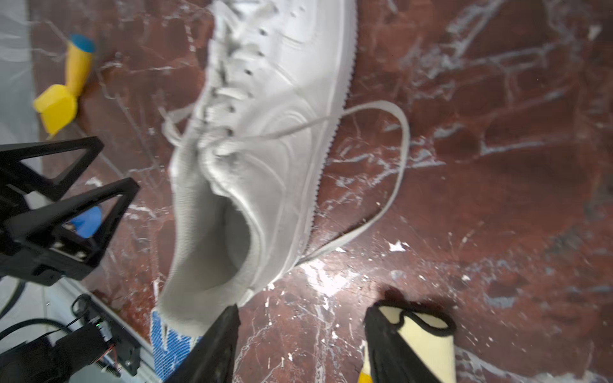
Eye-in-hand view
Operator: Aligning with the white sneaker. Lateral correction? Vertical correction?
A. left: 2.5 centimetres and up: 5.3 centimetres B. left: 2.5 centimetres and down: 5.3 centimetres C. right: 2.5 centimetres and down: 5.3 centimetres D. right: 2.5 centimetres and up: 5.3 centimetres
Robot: A
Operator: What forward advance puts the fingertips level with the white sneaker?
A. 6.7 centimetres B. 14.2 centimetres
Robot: A
